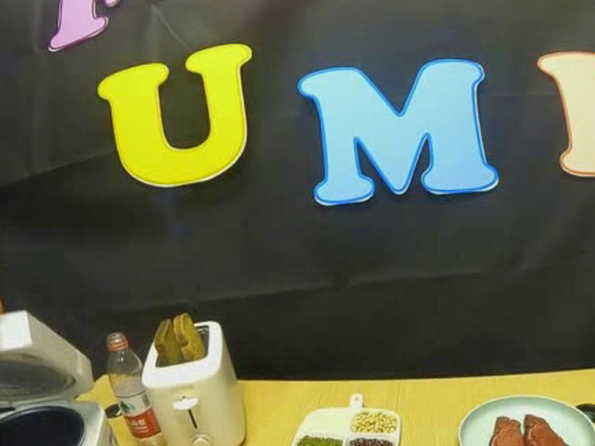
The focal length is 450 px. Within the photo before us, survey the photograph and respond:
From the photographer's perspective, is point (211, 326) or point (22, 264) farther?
point (22, 264)

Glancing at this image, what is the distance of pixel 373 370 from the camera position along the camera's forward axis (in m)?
0.838

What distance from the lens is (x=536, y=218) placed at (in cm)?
76.0

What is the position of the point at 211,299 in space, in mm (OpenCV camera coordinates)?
(-178, 173, 888)

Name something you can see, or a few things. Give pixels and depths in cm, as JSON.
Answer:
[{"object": "toaster", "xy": [194, 395], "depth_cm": 55.3}, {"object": "small bottle", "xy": [131, 388], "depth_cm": 59.0}]

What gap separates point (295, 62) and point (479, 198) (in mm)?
463

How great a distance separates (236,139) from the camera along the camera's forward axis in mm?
852

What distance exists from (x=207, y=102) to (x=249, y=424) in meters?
0.688

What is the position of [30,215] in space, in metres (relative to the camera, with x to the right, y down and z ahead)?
(-0.641, -0.056, 0.939)

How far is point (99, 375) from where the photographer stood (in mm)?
944

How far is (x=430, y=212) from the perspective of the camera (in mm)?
804

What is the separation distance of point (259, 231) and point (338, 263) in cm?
16.7

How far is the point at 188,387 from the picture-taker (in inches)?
21.67

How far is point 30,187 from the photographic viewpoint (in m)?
0.934

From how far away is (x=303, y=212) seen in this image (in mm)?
847

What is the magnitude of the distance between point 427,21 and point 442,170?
0.358m
